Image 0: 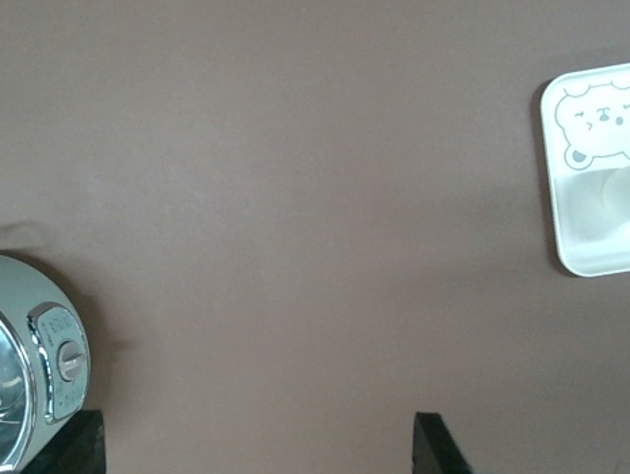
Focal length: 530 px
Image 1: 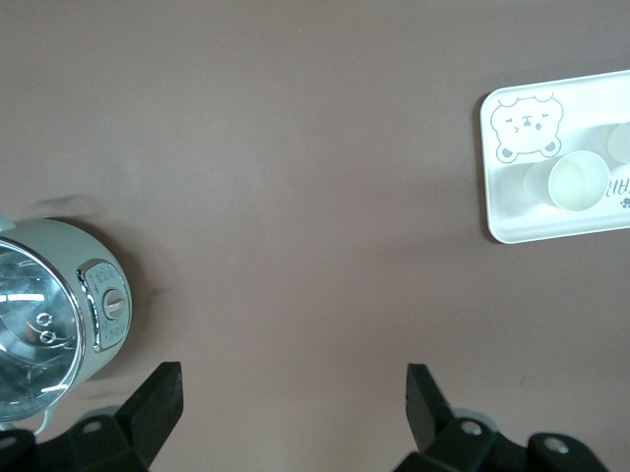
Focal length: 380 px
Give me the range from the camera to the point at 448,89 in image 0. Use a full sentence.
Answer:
The point at 448,89 in image 0 has a depth from the camera of 58.6 centimetres.
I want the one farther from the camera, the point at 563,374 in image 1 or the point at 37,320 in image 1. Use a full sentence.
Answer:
Of the two, the point at 563,374 in image 1 and the point at 37,320 in image 1, the farther is the point at 563,374 in image 1.
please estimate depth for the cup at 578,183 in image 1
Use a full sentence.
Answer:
The camera sees the cup at 578,183 in image 1 at a depth of 47.4 centimetres.
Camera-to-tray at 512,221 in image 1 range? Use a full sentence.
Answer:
The tray at 512,221 in image 1 appears at a camera distance of 56.1 centimetres.
